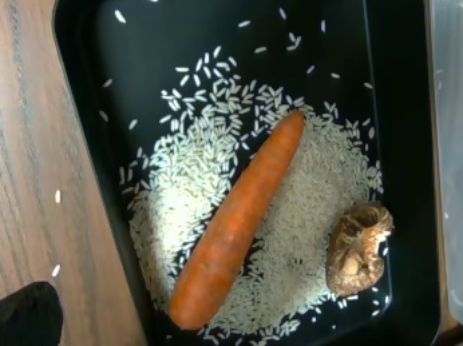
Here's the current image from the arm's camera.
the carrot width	23 millimetres
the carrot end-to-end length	132 millimetres
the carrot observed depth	234 millimetres
